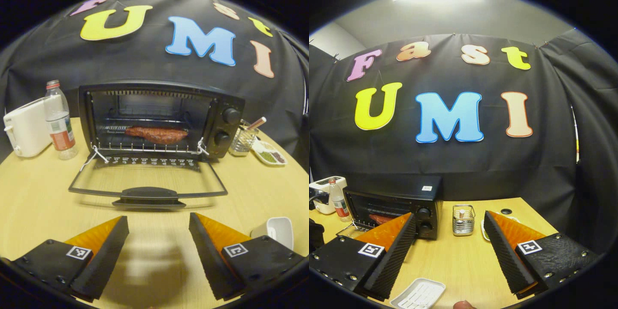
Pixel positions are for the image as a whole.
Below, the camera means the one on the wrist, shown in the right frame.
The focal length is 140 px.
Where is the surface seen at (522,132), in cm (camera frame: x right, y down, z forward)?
(31.7, -13.4, 68.4)

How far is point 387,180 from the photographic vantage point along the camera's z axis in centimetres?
45.3

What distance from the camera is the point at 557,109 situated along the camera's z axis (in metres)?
0.662

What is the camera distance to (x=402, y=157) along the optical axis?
66.1 centimetres

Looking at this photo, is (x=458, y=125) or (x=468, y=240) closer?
(x=468, y=240)

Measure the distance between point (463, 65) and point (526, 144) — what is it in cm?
62.4

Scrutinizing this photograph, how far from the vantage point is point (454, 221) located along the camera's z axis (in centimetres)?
40.2

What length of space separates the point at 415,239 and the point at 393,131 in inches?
23.15

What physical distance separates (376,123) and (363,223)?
1.879 feet

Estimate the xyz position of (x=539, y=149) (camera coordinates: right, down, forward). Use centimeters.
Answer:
(43.2, -3.6, 69.5)

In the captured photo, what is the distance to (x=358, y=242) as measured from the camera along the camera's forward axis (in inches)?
2.11

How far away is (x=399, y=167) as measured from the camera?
0.662 m

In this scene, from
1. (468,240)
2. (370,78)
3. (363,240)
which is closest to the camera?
(363,240)

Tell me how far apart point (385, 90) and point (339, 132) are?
43.3cm

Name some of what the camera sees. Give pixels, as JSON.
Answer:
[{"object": "oven", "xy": [396, 206]}]

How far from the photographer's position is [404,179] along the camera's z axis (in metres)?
0.475

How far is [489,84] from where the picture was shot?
662 millimetres

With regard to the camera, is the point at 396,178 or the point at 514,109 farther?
the point at 514,109
